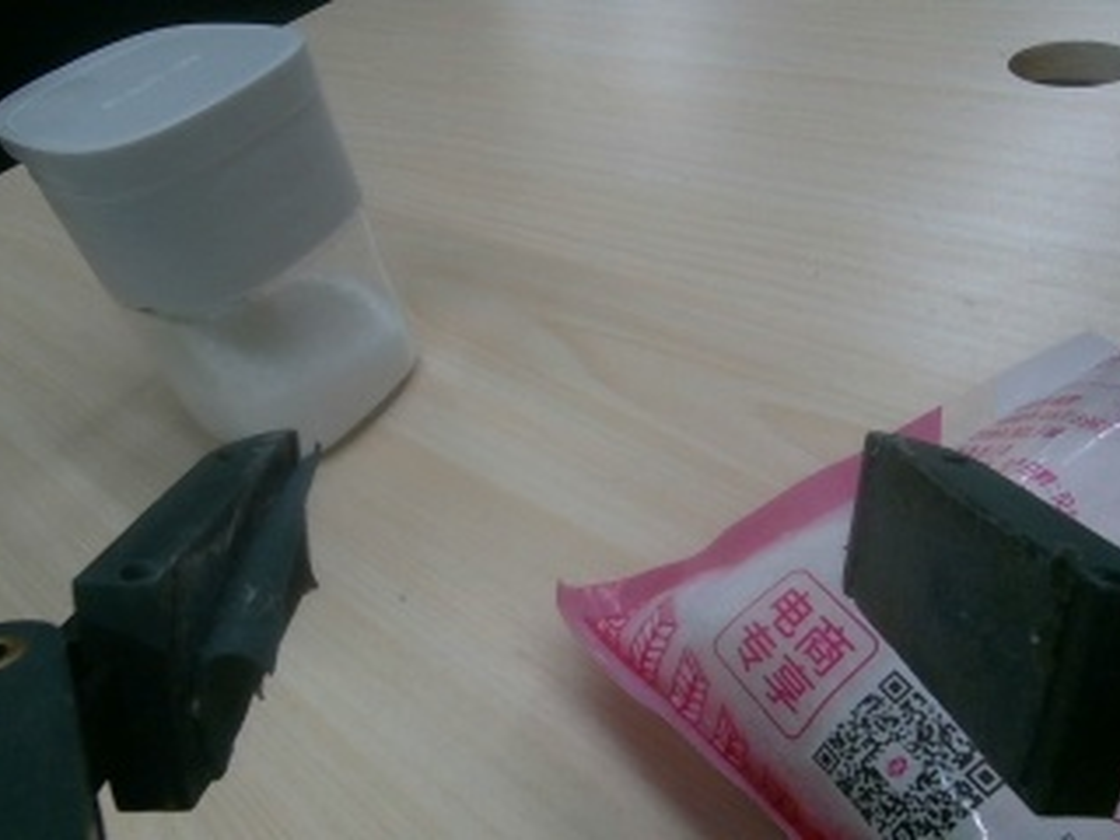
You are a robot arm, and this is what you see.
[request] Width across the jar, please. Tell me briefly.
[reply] Best guess: 8 centimetres.
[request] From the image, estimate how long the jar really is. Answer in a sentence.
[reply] I make the jar about 14 centimetres.
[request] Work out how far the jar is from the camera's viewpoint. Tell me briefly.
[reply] 19 centimetres.
